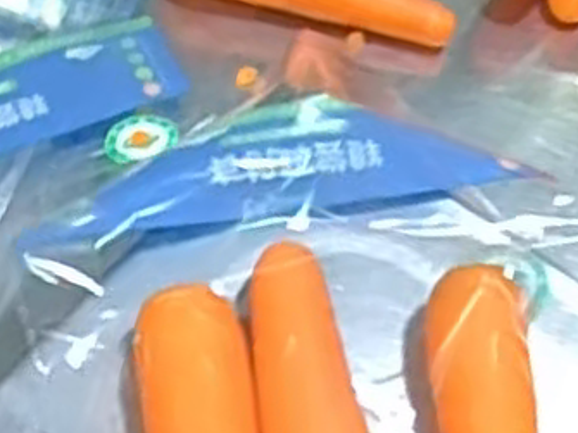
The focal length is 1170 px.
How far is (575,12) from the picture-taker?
0.720 meters

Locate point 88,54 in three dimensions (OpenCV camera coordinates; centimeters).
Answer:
(-11.4, -9.2, 66.6)

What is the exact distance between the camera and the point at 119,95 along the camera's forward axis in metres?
0.657

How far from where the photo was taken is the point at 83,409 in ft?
1.533

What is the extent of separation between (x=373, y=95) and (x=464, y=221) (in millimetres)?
206

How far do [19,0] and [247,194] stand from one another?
0.252m

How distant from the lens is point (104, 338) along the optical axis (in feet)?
1.591

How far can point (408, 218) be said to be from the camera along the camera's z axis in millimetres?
519

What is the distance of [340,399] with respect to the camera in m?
0.450

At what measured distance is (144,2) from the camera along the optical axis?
0.708 m

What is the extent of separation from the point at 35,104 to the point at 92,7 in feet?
0.258

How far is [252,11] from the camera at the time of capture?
2.314 ft

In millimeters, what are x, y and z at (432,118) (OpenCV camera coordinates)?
(86, -59, 705)

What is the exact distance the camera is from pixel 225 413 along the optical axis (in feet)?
1.456

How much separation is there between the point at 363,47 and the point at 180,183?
0.237 meters

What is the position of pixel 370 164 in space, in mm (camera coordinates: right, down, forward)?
(36, -23, 525)

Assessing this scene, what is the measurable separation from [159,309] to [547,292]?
0.167 metres

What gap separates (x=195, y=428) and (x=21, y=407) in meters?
0.075
